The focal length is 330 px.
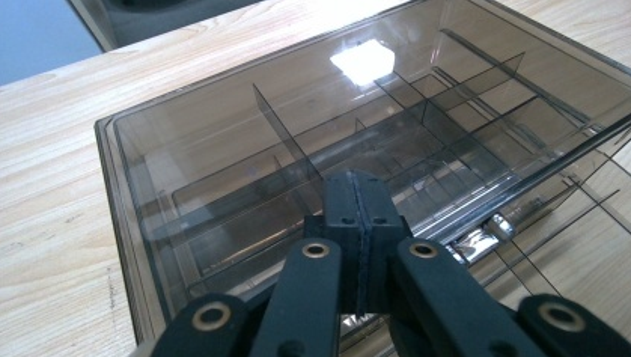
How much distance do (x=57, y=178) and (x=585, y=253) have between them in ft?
1.29

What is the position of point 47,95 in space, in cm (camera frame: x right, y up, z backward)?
(-27.0, 8.3, -32.7)

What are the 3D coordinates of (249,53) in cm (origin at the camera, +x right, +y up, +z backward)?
(-7.0, 13.3, -34.8)

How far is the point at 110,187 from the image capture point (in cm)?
13.1

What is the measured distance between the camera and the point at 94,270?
0.721 ft

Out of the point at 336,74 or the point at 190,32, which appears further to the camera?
the point at 190,32

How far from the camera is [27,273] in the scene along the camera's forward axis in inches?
8.72

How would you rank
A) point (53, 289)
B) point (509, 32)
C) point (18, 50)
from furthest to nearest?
point (18, 50), point (53, 289), point (509, 32)

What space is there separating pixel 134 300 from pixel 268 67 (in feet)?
0.42

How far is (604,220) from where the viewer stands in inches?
8.66

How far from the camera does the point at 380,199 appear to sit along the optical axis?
0.305 ft

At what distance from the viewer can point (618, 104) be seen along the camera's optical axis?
0.14 meters

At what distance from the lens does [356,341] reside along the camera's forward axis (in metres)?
0.19

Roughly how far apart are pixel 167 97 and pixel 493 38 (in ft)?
0.62

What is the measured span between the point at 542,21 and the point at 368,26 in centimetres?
27.7

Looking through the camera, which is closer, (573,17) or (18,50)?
(573,17)

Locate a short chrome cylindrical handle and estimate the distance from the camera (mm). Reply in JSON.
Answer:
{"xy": [479, 240], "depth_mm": 126}

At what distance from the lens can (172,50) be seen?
35.9 cm
